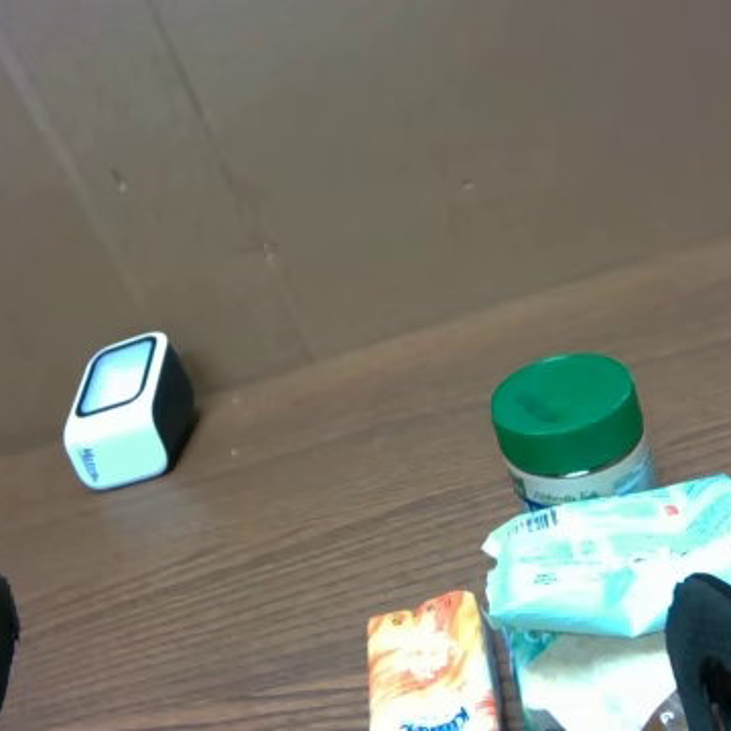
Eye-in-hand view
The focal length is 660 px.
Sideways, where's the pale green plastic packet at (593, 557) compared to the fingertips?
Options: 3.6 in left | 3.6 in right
3.6 in right
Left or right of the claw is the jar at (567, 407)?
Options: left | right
right
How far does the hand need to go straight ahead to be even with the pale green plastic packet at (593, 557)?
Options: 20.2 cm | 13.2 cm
13.2 cm
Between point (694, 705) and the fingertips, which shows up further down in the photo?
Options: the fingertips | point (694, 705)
point (694, 705)
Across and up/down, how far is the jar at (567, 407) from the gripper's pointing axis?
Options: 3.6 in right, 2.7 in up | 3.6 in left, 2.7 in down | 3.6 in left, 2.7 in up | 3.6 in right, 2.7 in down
3.6 in right, 2.7 in down
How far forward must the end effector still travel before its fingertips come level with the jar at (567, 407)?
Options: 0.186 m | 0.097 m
0.186 m
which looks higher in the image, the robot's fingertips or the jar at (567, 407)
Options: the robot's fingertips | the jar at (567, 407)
the jar at (567, 407)
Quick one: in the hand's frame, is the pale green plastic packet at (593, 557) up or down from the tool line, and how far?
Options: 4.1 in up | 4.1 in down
4.1 in down
